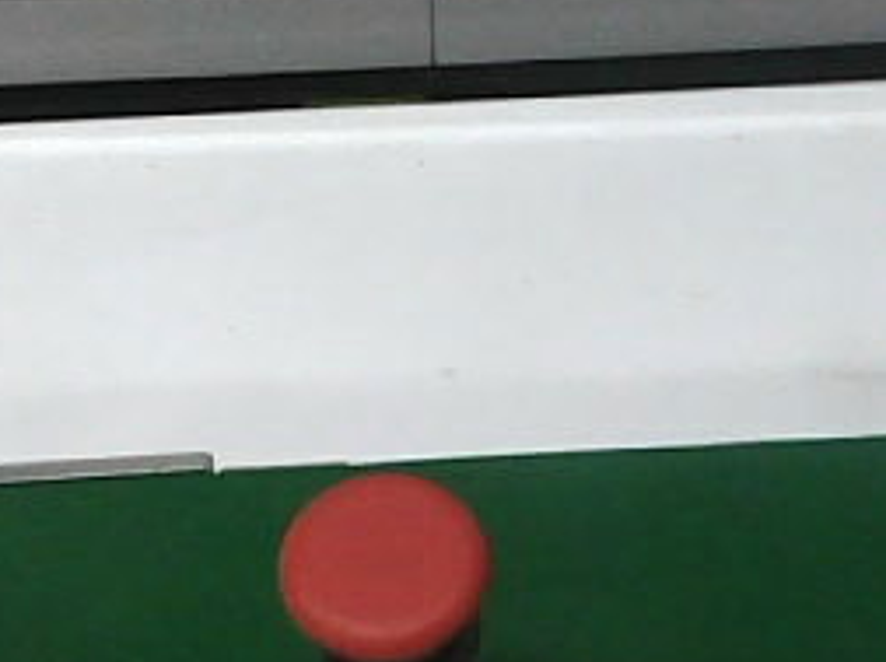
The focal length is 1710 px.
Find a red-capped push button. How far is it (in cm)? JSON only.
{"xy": [390, 558], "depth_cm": 31.5}
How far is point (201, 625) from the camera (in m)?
0.387
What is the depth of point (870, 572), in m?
0.390
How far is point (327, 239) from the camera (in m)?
0.552
